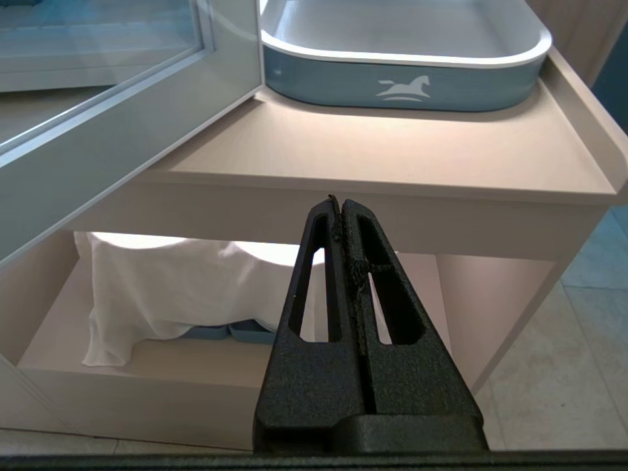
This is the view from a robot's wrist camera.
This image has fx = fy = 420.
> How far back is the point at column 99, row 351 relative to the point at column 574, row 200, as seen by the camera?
Around 39.2 cm.
